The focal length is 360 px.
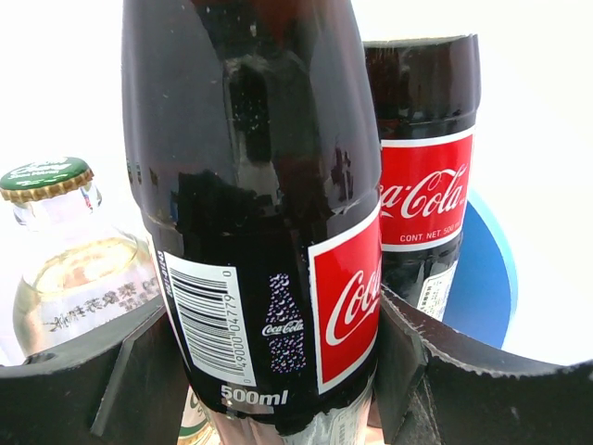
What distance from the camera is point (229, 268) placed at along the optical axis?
0.071m

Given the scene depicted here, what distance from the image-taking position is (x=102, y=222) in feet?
0.464

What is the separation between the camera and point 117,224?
151 millimetres

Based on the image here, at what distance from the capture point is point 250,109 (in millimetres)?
63

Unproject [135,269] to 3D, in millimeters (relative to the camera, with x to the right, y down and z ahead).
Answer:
(-67, 18, 145)

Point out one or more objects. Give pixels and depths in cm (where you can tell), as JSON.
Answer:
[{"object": "clear bottle", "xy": [65, 279]}, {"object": "dark cola bottle", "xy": [270, 233], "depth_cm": 6.9}, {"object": "blue side panel", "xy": [486, 279], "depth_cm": 21.7}]

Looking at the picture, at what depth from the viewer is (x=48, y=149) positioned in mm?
381

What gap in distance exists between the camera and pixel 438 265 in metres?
0.149

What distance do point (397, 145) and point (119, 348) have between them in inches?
3.96

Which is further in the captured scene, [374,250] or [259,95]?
[374,250]

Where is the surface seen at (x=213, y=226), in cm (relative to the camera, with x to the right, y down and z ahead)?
(-1.7, 0.0, 6.8)

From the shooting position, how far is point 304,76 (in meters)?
0.065

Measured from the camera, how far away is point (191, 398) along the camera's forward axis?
0.168 meters

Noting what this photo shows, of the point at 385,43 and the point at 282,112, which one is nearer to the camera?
the point at 282,112

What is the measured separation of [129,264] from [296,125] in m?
0.109

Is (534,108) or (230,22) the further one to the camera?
(534,108)

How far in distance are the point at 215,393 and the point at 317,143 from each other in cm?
7.0

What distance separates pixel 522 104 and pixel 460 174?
390mm
